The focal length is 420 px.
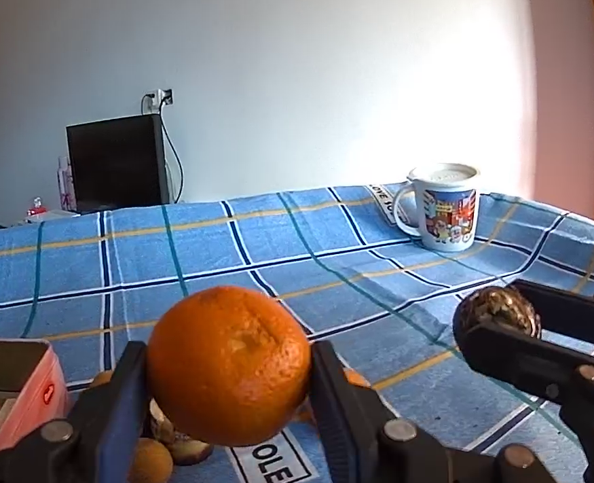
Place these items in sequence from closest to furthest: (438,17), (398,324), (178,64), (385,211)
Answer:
1. (398,324)
2. (385,211)
3. (438,17)
4. (178,64)

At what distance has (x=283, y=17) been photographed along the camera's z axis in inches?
52.54

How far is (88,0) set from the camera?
1.849 metres

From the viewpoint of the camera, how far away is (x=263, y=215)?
20.38 inches

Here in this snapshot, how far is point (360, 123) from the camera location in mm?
1321

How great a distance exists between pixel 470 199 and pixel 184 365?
1.524ft

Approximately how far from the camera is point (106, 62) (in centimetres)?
188.9

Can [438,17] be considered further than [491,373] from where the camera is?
Yes

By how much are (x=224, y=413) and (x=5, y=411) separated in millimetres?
211

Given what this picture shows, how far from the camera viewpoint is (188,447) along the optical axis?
0.185 meters

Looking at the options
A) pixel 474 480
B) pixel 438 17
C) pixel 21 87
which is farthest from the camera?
pixel 21 87

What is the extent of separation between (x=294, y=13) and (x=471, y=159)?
772mm

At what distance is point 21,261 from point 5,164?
349.7cm

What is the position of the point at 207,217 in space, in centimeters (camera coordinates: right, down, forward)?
(-10.8, -2.9, 49.5)

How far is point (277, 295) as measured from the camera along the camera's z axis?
0.389 metres

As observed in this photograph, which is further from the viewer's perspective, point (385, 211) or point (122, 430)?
point (385, 211)

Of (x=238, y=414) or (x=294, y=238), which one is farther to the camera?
(x=294, y=238)

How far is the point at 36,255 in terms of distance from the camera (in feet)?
1.294

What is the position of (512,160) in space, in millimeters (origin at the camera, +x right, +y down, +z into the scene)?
(644, -234, 1095)

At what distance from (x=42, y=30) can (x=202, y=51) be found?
5.233 ft

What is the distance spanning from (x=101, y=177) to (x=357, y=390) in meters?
2.041

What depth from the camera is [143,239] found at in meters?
0.448

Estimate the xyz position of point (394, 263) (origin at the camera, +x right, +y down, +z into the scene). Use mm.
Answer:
(111, 25, 464)
